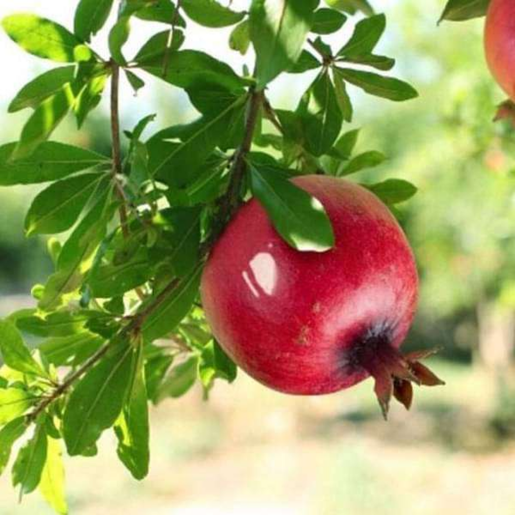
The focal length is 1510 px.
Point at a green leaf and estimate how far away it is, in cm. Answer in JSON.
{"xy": [135, 427], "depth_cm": 61.4}
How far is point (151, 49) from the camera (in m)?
0.587
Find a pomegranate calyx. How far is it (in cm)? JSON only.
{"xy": [398, 375], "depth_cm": 54.9}
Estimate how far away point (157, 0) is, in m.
0.575
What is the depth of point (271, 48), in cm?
51.9
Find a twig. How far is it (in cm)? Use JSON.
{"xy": [161, 297], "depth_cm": 58.0}
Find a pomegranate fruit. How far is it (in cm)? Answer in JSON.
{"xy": [318, 298], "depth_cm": 54.1}
